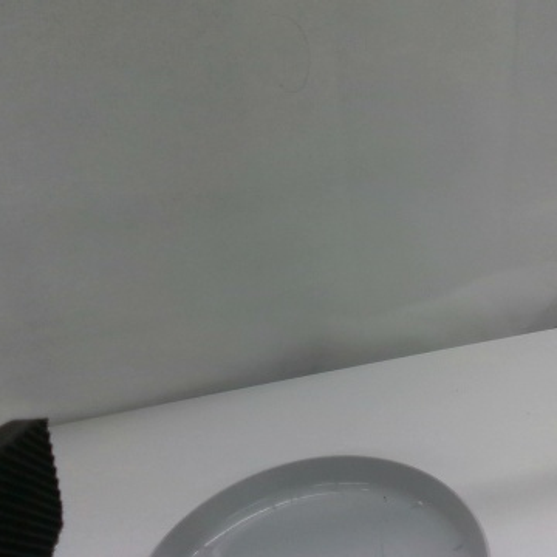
Along the direction of approach, how far does the grey bowl at pixel (322, 519) lie ahead of the tips?
Answer:
approximately 24 centimetres
In the wrist view, how should the gripper be shifted to sit in line with the grey bowl at pixel (322, 519)?
Answer:
1 centimetre left and 21 centimetres down
